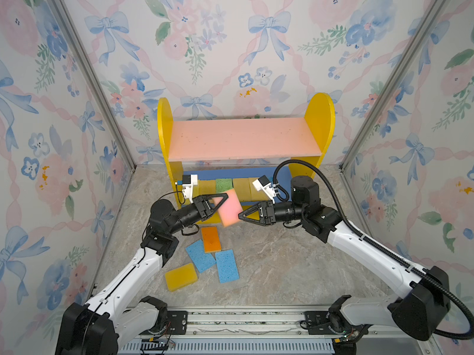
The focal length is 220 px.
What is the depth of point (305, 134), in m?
0.769
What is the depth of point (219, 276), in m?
0.845
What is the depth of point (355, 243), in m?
0.495
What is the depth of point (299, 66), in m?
0.870
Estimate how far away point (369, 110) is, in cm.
100.5
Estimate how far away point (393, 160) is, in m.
0.910
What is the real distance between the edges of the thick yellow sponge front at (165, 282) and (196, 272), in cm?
11.7
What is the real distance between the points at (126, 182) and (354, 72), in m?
1.190
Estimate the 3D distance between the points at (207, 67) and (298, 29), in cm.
35.1
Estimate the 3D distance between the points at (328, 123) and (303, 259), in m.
0.543
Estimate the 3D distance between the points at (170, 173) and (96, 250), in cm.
52.0
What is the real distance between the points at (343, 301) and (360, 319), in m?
0.075
